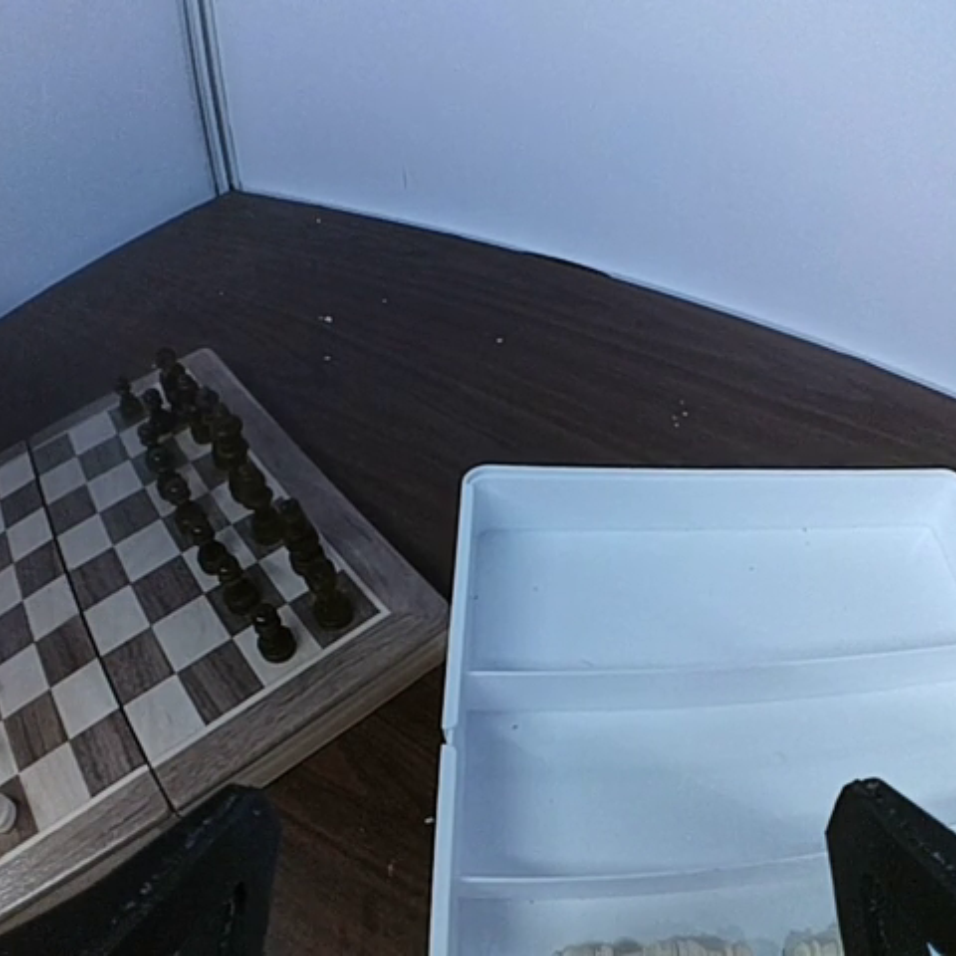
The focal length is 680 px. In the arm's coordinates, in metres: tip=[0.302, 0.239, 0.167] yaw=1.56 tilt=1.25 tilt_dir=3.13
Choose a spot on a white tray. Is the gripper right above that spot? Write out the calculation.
White tray: at (690, 652)
Where the gripper would land: below the image
Gap right in the image ≈ 0.064 m
Gap up in the image ≈ 0.132 m
Image right, in the arm's axes = (cos(yaw), sin(yaw)) = (cos(1.56), sin(1.56)) = (0.011, 1.000)
Image up, in the arm's axes = (-sin(yaw), cos(yaw)) = (-1.000, 0.011)
Move = gap right × image right + gap up × image up = 0.064 × (0.011, 1.000) + 0.132 × (-1.000, 0.011) = (-0.131, 0.065) m
Target = tip + move = (0.302, 0.239) + (-0.131, 0.065) = (0.171, 0.304) m
Length of the move = √((-0.131)² + 0.065²) = 0.146 m
Lined up (within 0.02 m)? 0.146 ≥ 0.02, so no
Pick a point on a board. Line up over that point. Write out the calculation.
Board: at (138, 702)
Where the gripper would land: below the image
Gap right in the image ≈ -0.170 m
Gap up in the image ≈ 0.079 m
Image right, in the arm's axes = (cos(yaw), sin(yaw)) = (cos(1.56), sin(1.56)) = (0.011, 1.000)
Image up, in the arm's axes = (-sin(yaw), cos(yaw)) = (-1.000, 0.011)
Move = gap right × image right + gap up × image up = -0.170 × (0.011, 1.000) + 0.079 × (-1.000, 0.011) = (-0.081, -0.169) m
Target = tip + move = (0.302, 0.239) + (-0.081, -0.169) = (0.221, 0.070) m
Length of the move = √((-0.081)² + (-0.169)²) = 0.187 m
Already lined up (within 0.02 m)? 0.187 ≥ 0.02, so no
